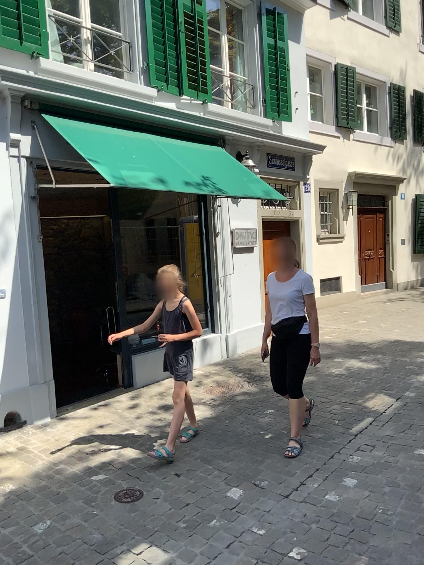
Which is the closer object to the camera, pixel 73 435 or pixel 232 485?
pixel 232 485

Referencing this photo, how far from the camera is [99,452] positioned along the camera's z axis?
3697mm

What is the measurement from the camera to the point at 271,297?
3590 millimetres

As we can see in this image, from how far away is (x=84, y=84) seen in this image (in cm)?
465

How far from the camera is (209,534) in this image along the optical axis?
102 inches

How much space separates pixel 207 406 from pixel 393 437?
170cm

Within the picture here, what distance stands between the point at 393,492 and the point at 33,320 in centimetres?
326

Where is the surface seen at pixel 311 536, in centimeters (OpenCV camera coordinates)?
(53, 137, 253)

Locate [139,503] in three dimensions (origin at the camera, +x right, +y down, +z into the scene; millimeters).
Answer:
(-458, 1382, 2924)

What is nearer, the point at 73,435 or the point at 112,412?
the point at 73,435

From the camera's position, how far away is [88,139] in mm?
4516

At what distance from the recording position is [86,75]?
15.8ft

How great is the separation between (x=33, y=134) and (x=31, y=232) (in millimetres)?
896

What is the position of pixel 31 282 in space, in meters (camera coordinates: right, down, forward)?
(-1.67, 0.02, 4.32)

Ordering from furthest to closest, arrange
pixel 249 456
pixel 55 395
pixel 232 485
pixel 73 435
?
pixel 55 395 → pixel 73 435 → pixel 249 456 → pixel 232 485

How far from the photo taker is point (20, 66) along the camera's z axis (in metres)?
4.13

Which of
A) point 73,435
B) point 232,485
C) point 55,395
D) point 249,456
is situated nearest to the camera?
point 232,485

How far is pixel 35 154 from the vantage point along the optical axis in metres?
4.37

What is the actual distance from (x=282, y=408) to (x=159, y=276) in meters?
1.84

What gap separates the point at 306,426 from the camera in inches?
156

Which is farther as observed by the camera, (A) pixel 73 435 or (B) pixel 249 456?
(A) pixel 73 435

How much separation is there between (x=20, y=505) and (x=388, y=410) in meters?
3.09

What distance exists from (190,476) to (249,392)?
1.75 meters
